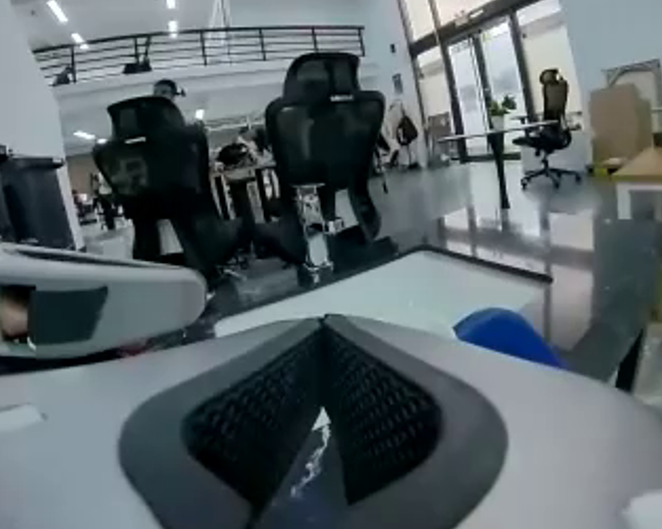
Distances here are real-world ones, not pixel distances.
est. distance the point at 606,165 to the point at 224,304 = 411 centimeters
camera depth of the point at 530,43 = 340 centimeters
the point at 515,152 camera distance = 421 centimeters
depth of the point at 224,304 = 56 centimeters
distance from the point at 127,106 to the point at 479,291 = 127 centimeters
line length the point at 515,152 to the point at 323,133 = 440 centimeters
sensor-to-point at 479,291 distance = 49 centimeters
distance camera to the point at 606,165 = 281 centimeters
